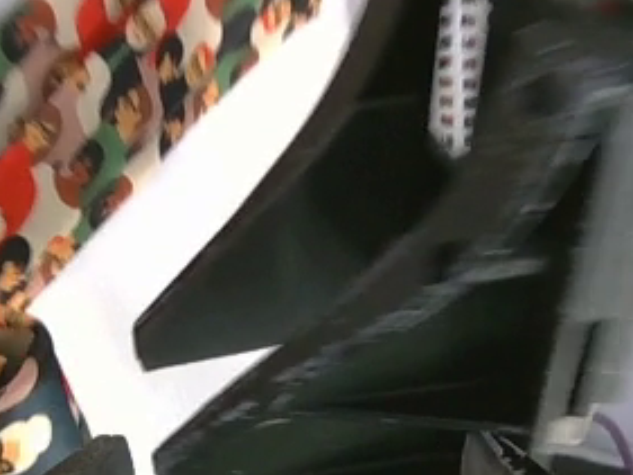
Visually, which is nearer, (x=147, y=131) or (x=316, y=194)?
(x=316, y=194)

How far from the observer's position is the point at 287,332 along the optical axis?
230mm

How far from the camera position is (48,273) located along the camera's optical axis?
0.250 metres

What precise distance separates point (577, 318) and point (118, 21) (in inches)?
6.44

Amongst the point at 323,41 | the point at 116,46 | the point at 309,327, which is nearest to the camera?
the point at 309,327

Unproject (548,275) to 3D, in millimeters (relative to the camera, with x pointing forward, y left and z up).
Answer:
(167, -44, -7)

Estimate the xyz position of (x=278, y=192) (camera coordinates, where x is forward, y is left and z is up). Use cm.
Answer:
(21.2, 0.9, 1.1)

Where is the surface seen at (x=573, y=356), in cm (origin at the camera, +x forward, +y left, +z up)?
(17.2, -5.1, -2.3)

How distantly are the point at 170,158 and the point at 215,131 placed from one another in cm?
2.6

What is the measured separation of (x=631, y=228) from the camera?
0.513 feet

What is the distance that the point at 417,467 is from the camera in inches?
7.51

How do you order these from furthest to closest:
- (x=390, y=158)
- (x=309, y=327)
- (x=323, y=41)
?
1. (x=323, y=41)
2. (x=390, y=158)
3. (x=309, y=327)

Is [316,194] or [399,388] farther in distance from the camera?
[316,194]

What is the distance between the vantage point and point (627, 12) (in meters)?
0.158

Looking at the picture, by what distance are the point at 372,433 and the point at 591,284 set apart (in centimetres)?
5.6

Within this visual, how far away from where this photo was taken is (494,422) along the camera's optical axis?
7.09 inches

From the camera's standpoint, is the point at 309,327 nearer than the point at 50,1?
Yes

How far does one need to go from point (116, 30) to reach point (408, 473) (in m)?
0.154

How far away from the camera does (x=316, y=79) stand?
0.380 m

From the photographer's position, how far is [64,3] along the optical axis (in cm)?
24.5

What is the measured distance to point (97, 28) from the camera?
0.256 metres

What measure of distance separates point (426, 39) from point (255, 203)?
0.054 metres

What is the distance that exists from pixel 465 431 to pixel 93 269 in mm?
140
